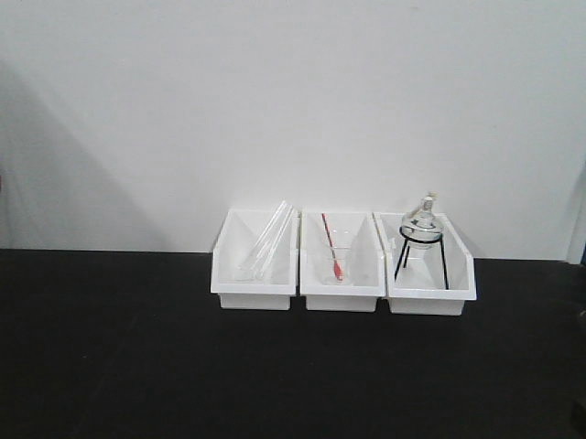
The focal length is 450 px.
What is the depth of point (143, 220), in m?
1.017
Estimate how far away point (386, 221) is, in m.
0.981
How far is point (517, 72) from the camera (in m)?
0.868
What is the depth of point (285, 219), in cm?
97.5
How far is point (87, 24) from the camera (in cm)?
85.7
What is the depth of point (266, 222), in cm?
99.4
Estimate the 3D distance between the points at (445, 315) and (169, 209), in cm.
61.7
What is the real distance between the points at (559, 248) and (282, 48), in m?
0.749
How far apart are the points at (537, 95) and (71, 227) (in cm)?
103.5
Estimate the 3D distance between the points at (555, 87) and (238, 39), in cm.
62.0
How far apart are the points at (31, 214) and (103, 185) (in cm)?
18.4
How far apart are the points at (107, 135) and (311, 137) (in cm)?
43.0
